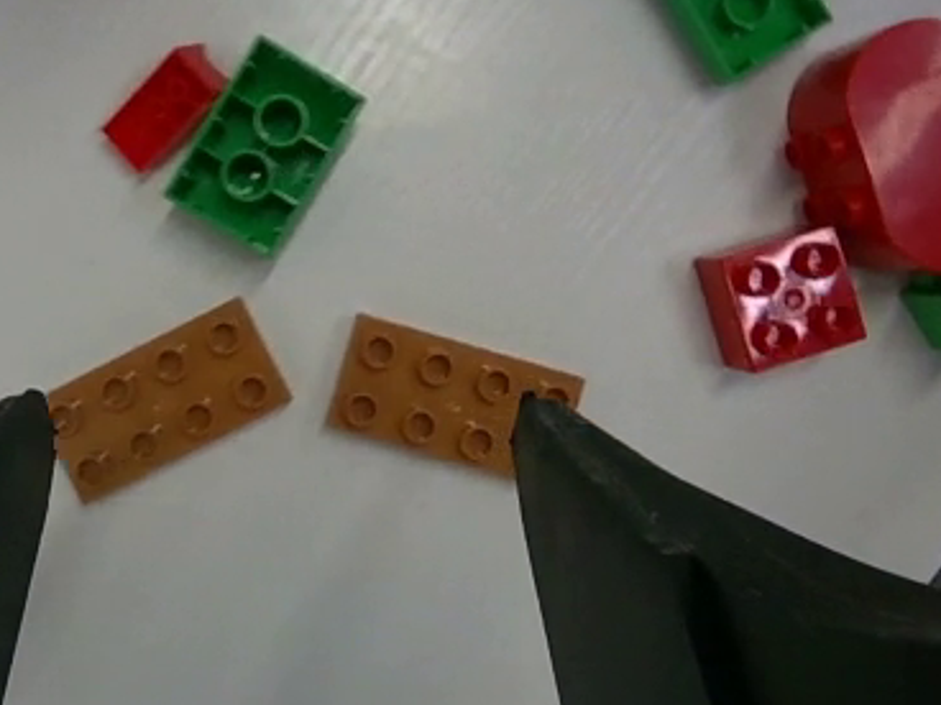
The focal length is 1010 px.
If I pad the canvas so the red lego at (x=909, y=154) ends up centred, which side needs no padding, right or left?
left
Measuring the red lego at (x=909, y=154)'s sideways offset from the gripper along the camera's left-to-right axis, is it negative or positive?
positive
